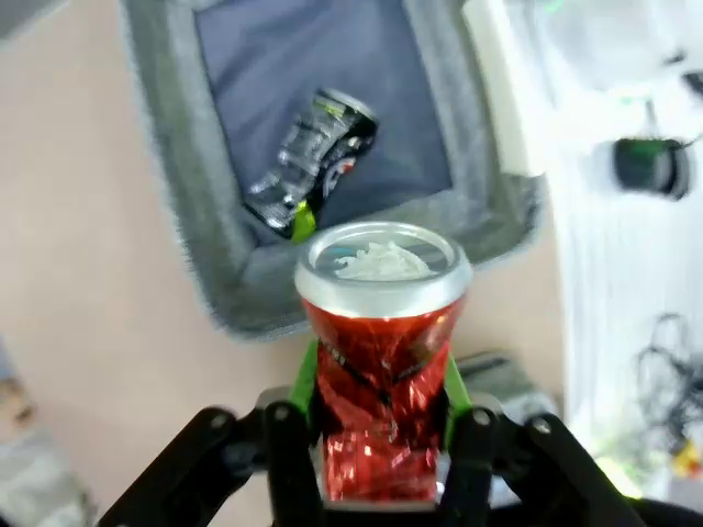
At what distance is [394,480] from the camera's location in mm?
121

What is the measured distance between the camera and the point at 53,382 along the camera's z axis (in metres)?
0.305

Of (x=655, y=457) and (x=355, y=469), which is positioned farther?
(x=655, y=457)

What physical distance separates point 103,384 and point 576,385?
0.496m

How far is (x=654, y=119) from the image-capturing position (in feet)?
1.119

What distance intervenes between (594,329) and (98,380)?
515 millimetres

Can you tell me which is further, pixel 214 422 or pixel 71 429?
pixel 71 429

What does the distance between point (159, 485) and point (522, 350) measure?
0.358 metres

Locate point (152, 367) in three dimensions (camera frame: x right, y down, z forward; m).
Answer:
(-0.186, 0.075, 0.318)

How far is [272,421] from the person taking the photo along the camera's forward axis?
10.6 centimetres

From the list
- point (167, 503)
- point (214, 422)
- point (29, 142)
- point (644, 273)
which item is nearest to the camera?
point (167, 503)

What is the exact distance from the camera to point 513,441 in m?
0.104

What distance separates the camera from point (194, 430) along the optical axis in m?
0.100

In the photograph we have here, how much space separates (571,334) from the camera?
1.244 ft

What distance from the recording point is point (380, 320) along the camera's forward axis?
0.103m

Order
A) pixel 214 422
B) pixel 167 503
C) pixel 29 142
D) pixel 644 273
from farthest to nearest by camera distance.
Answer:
1. pixel 644 273
2. pixel 29 142
3. pixel 214 422
4. pixel 167 503

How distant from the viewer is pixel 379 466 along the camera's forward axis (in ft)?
0.392

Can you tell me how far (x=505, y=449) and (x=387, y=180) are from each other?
20.9 centimetres

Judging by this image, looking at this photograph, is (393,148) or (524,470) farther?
(393,148)

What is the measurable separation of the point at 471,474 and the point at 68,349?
372 mm

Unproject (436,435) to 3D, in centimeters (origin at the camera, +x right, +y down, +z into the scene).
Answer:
(2.5, 4.9, 12.1)

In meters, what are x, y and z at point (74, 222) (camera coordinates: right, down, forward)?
(-0.245, -0.053, 0.276)

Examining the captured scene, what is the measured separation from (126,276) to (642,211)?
1.726 ft
